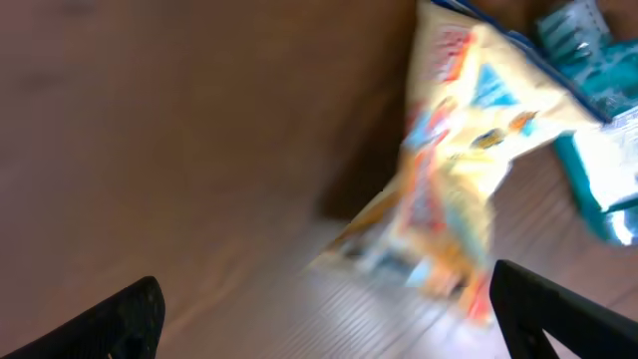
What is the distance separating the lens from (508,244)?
0.272 m

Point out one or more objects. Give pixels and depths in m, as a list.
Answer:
- yellow snack bag (459, 150): 0.219 m

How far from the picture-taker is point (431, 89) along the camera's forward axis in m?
0.211

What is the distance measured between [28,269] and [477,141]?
17.24 inches

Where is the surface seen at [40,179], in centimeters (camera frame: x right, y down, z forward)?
(-26.4, 0.2, 30.7)

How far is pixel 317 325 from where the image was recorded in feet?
1.009

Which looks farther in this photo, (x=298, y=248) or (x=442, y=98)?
(x=298, y=248)

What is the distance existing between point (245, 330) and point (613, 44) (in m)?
0.374

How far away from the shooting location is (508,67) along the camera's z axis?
19.8cm

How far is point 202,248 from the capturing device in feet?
0.997

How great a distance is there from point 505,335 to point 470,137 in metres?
0.153

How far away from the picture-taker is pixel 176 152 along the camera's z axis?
286mm

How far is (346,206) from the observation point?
280mm

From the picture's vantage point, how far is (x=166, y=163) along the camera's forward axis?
28.9 centimetres

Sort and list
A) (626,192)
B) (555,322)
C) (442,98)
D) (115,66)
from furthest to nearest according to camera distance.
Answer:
1. (115,66)
2. (626,192)
3. (442,98)
4. (555,322)

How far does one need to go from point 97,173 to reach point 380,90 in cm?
26.7

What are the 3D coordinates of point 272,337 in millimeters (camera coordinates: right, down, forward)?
(-43, 157, 316)

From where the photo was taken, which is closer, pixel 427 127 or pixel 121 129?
pixel 427 127
